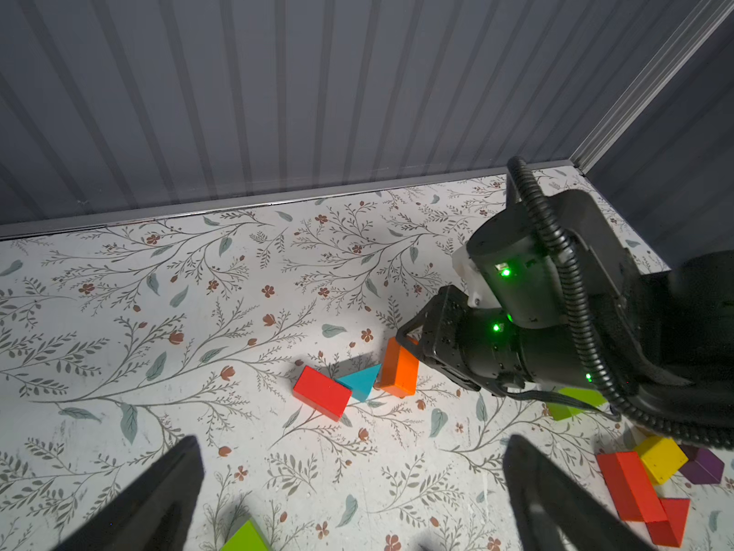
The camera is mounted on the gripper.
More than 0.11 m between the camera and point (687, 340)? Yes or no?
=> Yes.
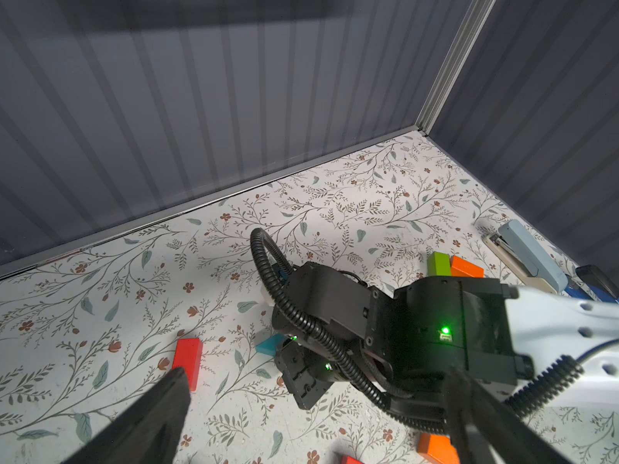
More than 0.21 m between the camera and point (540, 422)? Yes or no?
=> Yes.
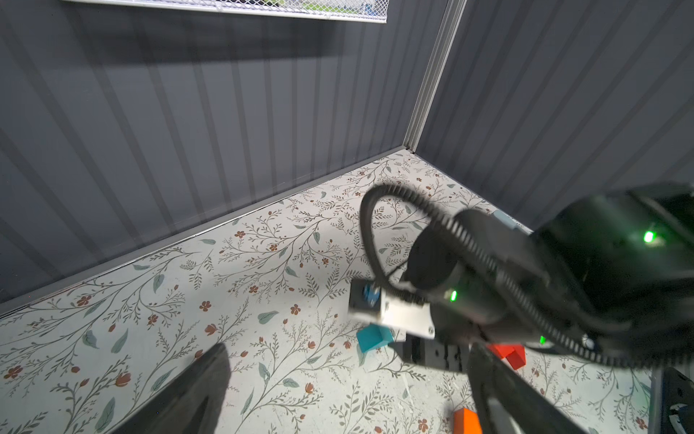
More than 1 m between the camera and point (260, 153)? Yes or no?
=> No.
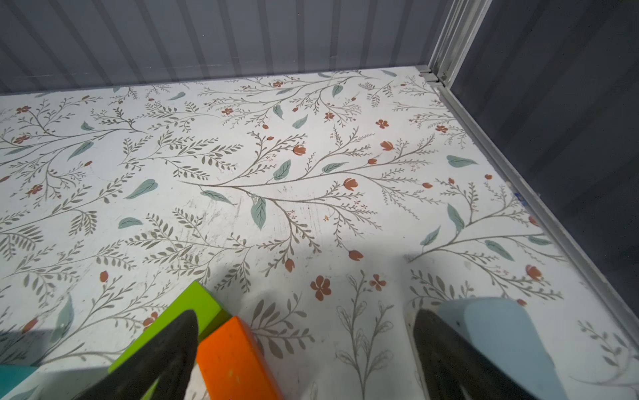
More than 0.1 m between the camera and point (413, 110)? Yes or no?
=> Yes.
